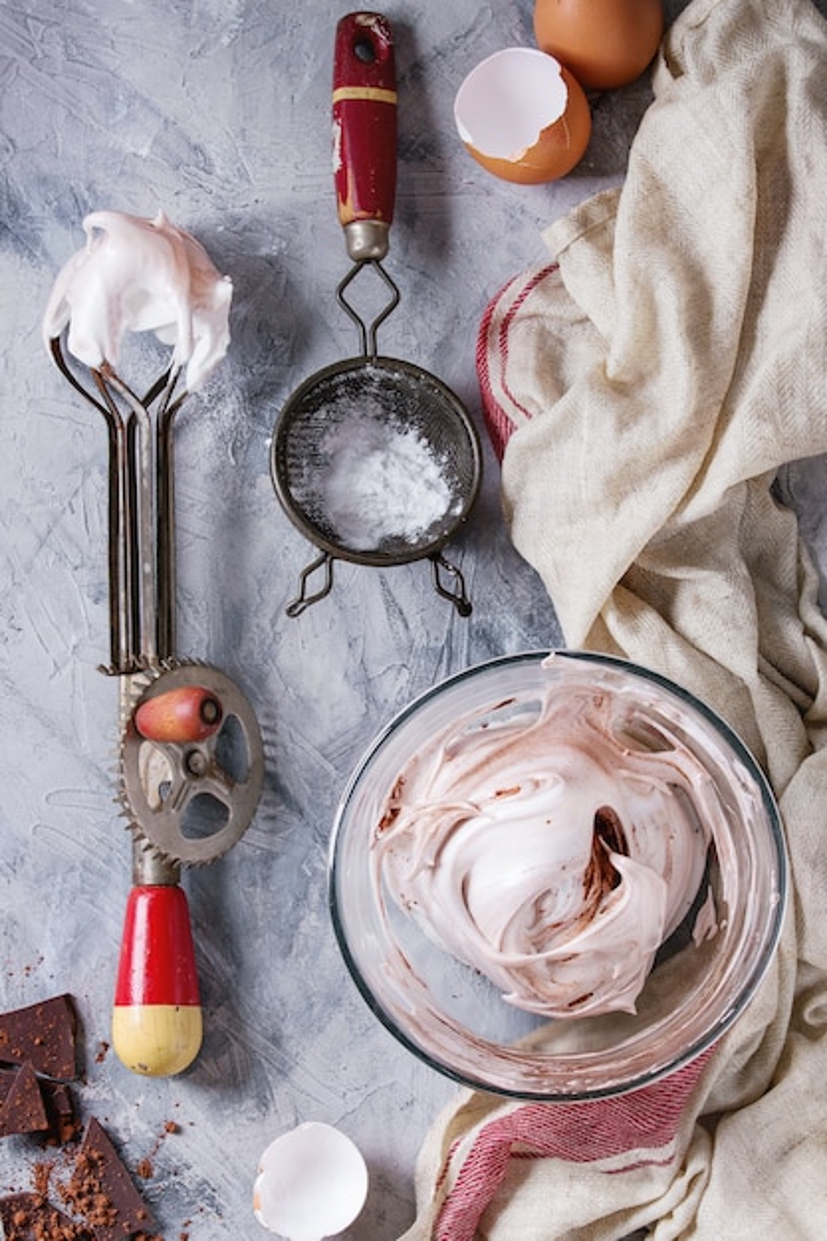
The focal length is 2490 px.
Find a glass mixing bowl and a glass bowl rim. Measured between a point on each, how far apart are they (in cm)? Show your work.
Glass mixing bowl: at (683, 960), depth: about 94.9 cm
Glass bowl rim: at (752, 972), depth: about 90.6 cm
Offset across the image: about 2.1 cm
Depth offset = 94.9 - 90.6 = 4.3 cm
Distance = sqrt(offset across the image^2 + depth offset^2) = sqrt(2.1^2 + 4.3^2) = 4.8 cm
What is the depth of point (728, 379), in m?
0.936
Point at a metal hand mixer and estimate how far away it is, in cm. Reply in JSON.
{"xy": [163, 730], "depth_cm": 93.9}
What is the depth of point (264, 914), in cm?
98.9
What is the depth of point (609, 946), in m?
0.907
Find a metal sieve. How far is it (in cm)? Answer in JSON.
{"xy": [371, 405], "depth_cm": 97.7}
